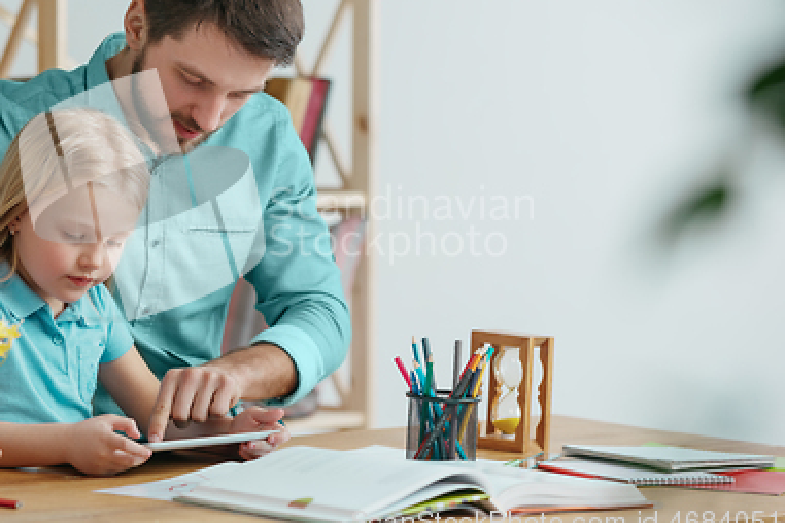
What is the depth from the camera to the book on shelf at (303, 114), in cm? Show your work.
Edges: (311, 76), (312, 163)
Actual size across the view ≈ 16.1 cm
Size in pixels = √((312 - 311)² + (163 - 76)²) = 87 px
Focal length ≈ 2910 px
Depth = focal length · actual size / size in pixels = 2910 · 16.1 / 87 = 538.5 cm
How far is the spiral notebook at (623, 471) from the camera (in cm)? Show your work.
Edges: (540, 462), (731, 483)
Actual size across the view ≈ 24.5 cm
Size in pixels = √((731 - 540)² + (483 - 462)²) = 192 px
Depth = focal length · actual size / size in pixels = 2910 · 24.5 / 192 = 371.3 cm
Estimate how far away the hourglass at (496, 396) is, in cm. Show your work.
Edges: (512, 333), (512, 452)
Actual size across the view ≈ 16.2 cm
Size in pixels = 452 - 333 = 119 px
Depth = focal length · actual size / size in pixels = 2910 · 16.2 / 119 = 396.2 cm
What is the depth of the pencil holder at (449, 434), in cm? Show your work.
Edges: (407, 426), (478, 426)
Actual size across the view ≈ 9.1 cm
Size in pixels = 478 - 407 = 71 px
Depth = focal length · actual size / size in pixels = 2910 · 9.1 / 71 = 373.0 cm
